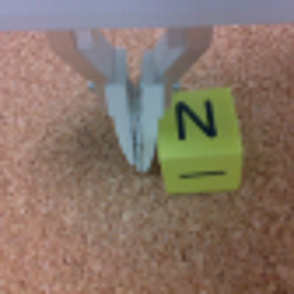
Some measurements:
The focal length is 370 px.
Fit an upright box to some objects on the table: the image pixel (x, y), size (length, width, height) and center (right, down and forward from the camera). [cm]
- yellow cube: [197, 134]; [3.6, 3.4, 3.5]; [2.4, -0.1, 17.1] cm

